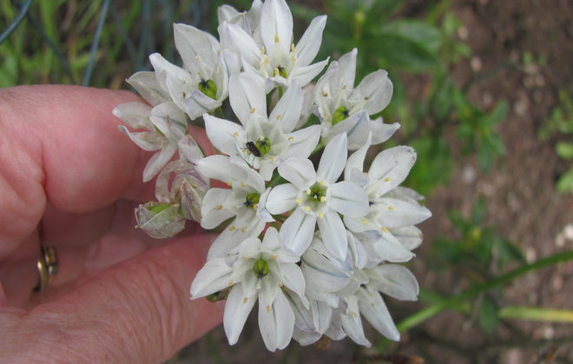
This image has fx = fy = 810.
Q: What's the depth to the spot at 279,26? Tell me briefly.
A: The spot at 279,26 sits about 159 millimetres away.
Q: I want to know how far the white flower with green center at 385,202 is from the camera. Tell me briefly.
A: Maybe 158 millimetres.
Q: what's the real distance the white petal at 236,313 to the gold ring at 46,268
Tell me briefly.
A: Roughly 64 millimetres.
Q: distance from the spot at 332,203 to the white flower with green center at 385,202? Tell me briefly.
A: Best guess: 13 millimetres.
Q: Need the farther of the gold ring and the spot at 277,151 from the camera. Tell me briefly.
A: The gold ring is farther.
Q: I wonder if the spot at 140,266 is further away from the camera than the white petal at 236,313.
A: yes
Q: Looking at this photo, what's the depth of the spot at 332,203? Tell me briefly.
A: Maybe 151 millimetres.
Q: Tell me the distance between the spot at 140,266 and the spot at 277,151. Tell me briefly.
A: Just about 45 millimetres.
